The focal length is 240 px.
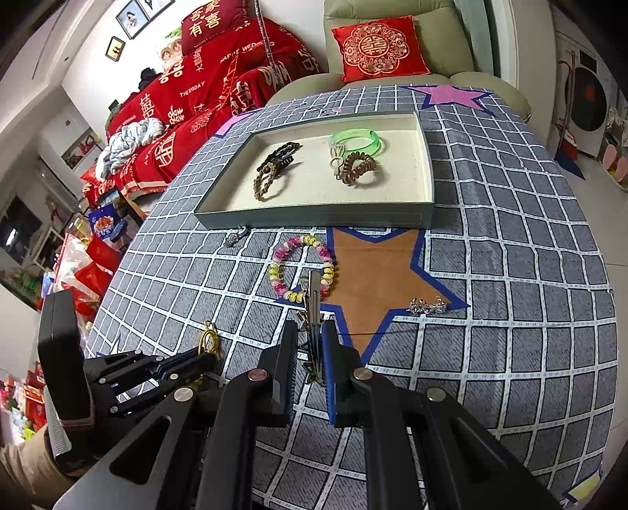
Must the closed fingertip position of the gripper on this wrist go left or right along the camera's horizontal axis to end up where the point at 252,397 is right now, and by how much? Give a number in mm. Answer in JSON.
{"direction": "left", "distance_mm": 20}

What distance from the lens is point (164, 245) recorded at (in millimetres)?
353

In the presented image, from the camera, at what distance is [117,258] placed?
0.656 metres

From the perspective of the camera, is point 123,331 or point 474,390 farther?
point 123,331

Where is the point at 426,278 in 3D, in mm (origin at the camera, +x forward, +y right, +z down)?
(190, 102, 9)

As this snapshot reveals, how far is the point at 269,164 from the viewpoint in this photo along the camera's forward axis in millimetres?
323

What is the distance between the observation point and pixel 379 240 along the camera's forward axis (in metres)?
0.226

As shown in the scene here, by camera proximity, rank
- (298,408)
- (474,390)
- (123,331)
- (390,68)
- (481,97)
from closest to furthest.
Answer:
(474,390) → (298,408) → (123,331) → (481,97) → (390,68)

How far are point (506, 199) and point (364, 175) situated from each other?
0.590ft

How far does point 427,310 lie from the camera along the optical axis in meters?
0.174

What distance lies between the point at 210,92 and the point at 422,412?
2045 mm

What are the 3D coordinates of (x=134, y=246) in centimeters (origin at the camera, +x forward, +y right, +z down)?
(39.9, -35.1, -4.5)

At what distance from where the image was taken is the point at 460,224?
203mm

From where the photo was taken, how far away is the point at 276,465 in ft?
0.477

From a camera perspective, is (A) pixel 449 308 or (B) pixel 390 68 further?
(B) pixel 390 68

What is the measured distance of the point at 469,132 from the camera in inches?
10.82

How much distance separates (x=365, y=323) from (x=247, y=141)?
1.228ft

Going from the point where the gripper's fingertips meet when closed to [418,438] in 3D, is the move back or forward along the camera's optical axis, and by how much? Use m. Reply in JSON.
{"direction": "back", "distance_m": 0.072}

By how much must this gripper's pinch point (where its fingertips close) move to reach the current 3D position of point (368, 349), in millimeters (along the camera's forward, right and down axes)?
(47, 46, 27)

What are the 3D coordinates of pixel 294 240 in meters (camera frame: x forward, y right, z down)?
(0.257, -0.014, -0.030)

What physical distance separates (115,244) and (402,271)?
2.985 ft

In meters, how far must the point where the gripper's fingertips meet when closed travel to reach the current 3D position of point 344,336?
0.069

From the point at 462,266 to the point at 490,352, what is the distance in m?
0.079

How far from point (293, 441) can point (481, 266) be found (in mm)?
217

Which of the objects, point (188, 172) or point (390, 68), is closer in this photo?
point (188, 172)

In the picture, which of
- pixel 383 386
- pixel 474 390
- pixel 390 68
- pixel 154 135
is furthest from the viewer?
pixel 154 135

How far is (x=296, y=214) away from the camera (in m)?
0.249
